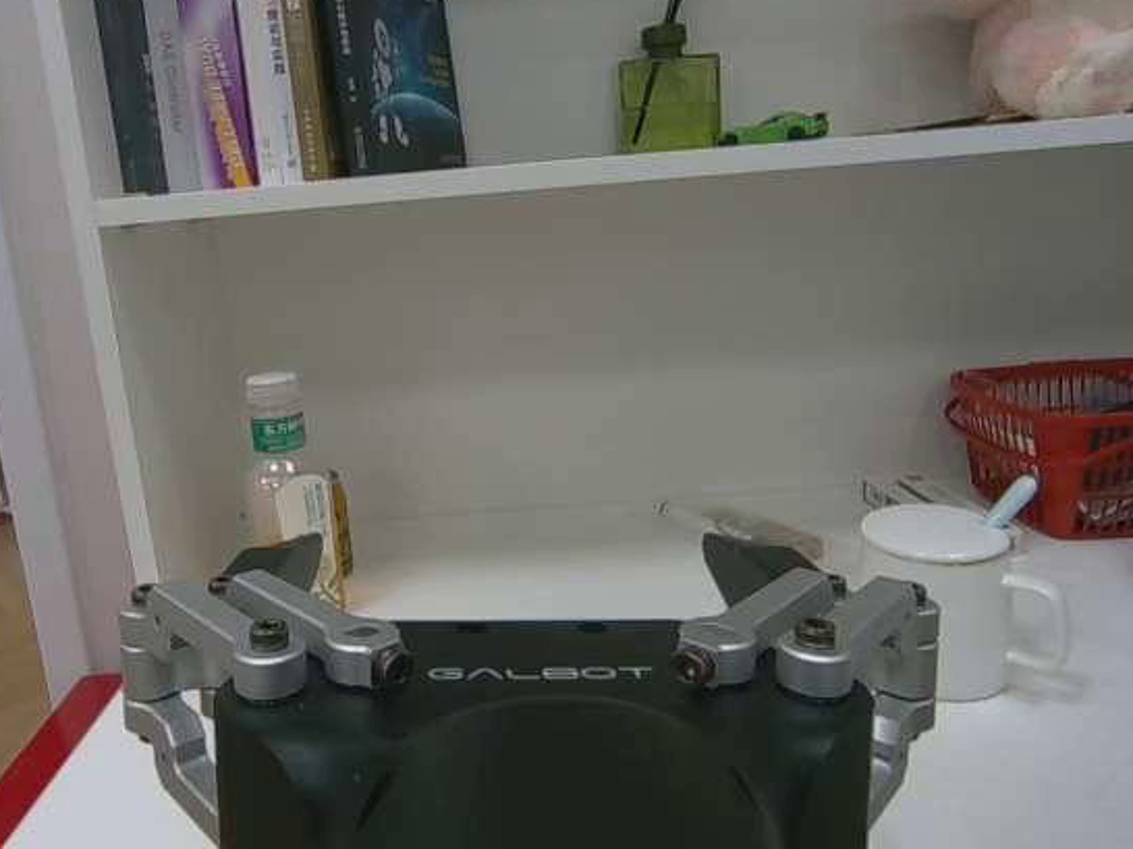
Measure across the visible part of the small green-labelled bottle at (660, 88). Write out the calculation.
Physical size ≈ 8.9 cm
Opposite edges: (619, 88), (719, 88)
Apparent size = 719 - 619 = 100 px
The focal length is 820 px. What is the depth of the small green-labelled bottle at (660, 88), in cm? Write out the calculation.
Distance = focal length · physical size / apparent size = 820 · 8.9 / 100 = 73.0 cm
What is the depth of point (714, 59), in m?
0.724
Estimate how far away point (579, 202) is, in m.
0.727
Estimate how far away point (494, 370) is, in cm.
83.1
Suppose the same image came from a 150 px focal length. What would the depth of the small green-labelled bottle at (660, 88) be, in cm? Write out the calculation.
Distance = focal length · physical size / apparent size = 150 · 8.9 / 100 = 13.3 cm
